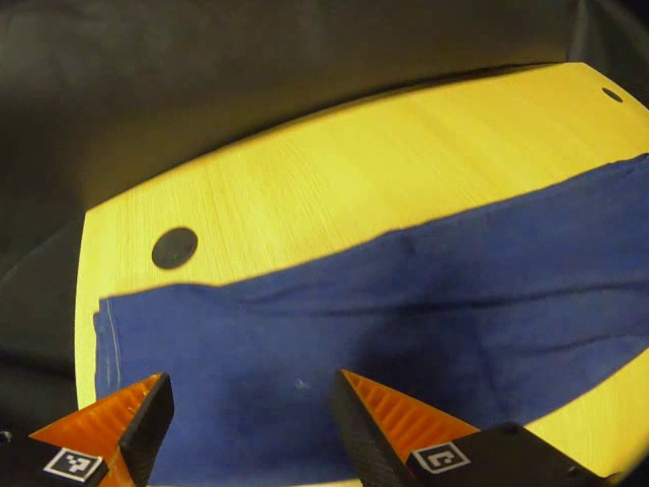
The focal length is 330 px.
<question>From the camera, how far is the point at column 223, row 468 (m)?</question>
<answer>Looks like 0.167 m.</answer>
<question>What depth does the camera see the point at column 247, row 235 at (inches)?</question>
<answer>11.0 in.</answer>
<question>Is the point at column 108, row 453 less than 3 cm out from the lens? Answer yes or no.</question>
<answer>No.</answer>
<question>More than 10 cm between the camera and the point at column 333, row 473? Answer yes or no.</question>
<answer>Yes.</answer>
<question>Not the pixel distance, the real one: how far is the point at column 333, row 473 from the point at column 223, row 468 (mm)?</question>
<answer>roughly 77 mm</answer>
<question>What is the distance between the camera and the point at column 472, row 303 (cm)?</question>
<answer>22.3 cm.</answer>
